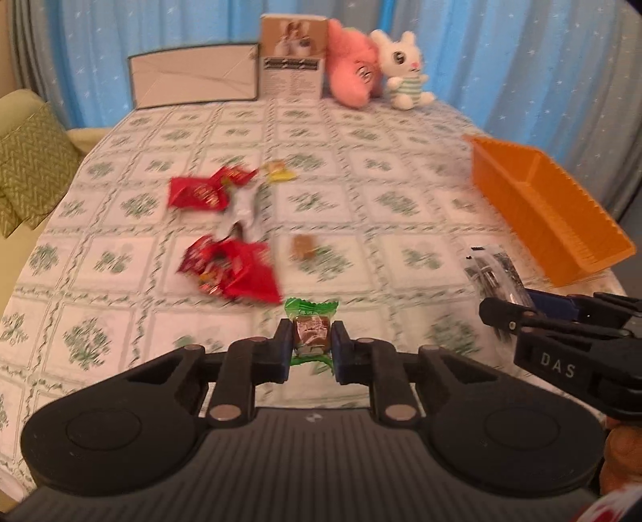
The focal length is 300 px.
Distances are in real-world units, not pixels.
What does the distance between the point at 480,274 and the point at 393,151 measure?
0.970 feet

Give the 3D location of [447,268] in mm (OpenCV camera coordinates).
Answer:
(133, 15, 277)

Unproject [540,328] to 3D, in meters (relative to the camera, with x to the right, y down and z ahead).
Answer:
(0.119, 0.039, 0.121)

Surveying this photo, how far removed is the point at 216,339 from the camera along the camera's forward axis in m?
0.21

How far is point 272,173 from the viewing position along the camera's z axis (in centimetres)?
34.8

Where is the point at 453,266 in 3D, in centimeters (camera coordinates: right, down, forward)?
(14.1, 1.3, 28.0)

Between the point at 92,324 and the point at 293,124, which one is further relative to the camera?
the point at 293,124

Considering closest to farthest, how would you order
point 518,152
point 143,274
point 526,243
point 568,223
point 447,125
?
1. point 143,274
2. point 526,243
3. point 568,223
4. point 518,152
5. point 447,125

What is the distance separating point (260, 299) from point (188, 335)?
64 mm

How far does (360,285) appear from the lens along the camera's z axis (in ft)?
0.84

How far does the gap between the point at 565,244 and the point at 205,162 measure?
17.52 inches

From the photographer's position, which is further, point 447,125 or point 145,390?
point 447,125

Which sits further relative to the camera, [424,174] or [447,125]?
[447,125]

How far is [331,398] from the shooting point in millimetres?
186

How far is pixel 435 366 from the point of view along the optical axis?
7.8 centimetres

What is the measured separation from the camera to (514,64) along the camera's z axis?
25.15 inches

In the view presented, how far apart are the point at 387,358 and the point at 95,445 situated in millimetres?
82

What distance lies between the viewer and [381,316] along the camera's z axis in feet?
0.77

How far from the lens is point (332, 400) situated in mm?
185

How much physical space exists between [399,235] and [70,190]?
0.43 metres

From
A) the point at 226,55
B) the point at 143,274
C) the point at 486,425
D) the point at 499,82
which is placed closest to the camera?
the point at 486,425

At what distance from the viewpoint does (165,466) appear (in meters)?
0.04

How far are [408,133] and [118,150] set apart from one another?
19.46 inches
